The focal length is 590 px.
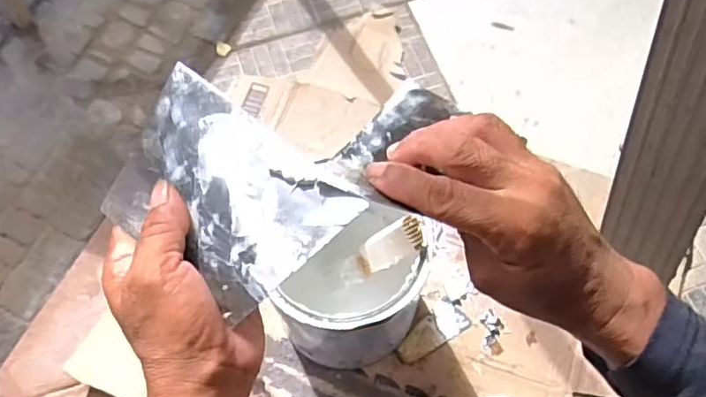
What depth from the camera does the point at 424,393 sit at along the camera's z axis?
0.668m

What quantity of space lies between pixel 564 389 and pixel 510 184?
463mm

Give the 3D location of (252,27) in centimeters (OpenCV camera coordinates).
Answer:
(-15.5, -25.9, 91.8)

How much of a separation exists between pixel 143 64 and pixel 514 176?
2.439ft

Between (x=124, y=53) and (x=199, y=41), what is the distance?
0.382 ft

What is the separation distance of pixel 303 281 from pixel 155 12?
1.682ft

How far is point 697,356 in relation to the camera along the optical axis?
307 millimetres

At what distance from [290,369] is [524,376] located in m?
0.275

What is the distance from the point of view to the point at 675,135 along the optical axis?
1.440 ft

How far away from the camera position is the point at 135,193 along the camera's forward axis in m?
0.350

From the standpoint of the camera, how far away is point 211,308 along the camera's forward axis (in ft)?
0.996

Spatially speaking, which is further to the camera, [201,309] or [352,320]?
[352,320]

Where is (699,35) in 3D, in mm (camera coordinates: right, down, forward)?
(211, -98, 364)

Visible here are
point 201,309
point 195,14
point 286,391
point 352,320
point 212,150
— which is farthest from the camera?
point 195,14

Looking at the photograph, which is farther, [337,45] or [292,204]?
[337,45]

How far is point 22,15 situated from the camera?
0.932m

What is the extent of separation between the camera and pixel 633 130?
17.90 inches

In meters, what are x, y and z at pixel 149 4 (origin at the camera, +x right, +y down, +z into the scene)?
(-0.319, -0.301, 0.943)

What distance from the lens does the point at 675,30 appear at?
0.370 meters

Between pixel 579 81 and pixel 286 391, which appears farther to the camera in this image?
pixel 579 81

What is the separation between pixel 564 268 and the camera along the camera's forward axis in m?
0.297

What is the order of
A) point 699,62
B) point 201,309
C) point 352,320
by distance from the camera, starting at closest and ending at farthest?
point 201,309, point 699,62, point 352,320

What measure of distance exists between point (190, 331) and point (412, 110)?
0.666ft
